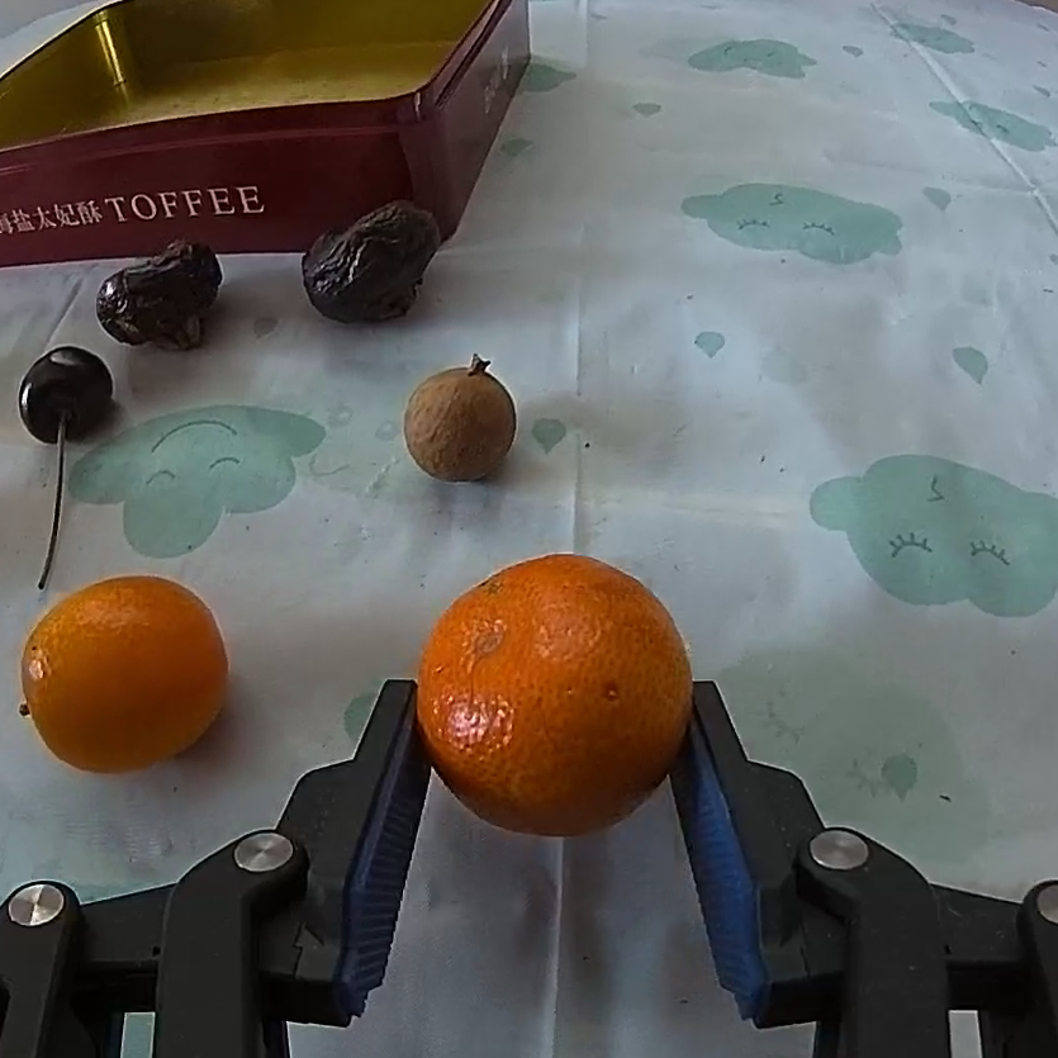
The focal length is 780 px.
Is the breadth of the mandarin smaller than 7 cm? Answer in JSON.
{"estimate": true}
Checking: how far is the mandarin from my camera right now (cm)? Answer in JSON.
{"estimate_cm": 9.5}
